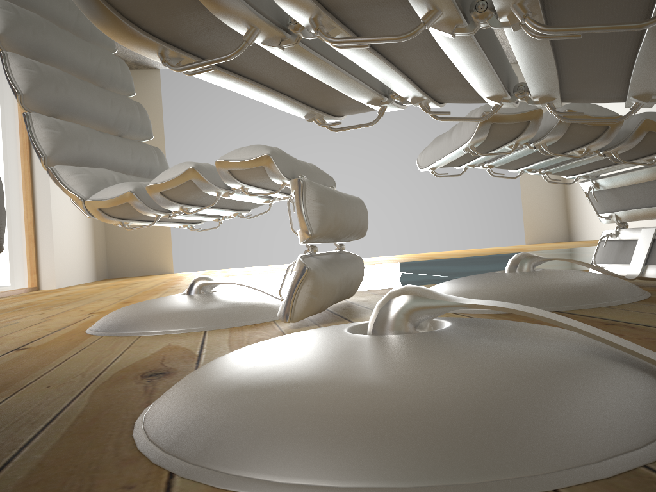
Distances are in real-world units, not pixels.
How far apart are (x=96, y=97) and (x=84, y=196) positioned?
407mm

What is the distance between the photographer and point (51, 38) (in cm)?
145

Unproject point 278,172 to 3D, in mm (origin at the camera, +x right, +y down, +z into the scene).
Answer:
(-101, -118, 1172)

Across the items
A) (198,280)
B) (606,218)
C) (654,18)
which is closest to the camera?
(654,18)

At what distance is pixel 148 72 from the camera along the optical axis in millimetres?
6778

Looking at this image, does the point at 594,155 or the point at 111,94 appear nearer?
the point at 594,155

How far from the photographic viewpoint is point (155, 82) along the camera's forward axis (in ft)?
22.3

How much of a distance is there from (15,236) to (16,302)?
132 centimetres

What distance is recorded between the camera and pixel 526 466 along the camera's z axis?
14.0 inches

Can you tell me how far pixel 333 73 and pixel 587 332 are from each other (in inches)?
14.5

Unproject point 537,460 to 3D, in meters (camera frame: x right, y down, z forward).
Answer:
(0.13, 0.15, 0.36)

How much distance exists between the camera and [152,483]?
0.40 m

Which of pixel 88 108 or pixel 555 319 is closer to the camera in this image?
pixel 555 319

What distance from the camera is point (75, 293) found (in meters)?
3.43

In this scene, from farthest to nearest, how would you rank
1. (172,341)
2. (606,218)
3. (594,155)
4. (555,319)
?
(606,218), (594,155), (172,341), (555,319)

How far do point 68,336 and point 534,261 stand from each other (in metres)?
1.10

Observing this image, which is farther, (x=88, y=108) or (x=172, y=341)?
(x=88, y=108)

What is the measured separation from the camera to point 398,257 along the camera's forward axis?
626 centimetres

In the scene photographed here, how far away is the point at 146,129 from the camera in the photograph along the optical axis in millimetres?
1776

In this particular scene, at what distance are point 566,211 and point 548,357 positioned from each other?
25.8ft

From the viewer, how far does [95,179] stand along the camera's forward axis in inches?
51.3

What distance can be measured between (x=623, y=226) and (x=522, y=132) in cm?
59

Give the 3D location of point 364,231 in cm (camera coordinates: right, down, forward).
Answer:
(10, 1, 158)
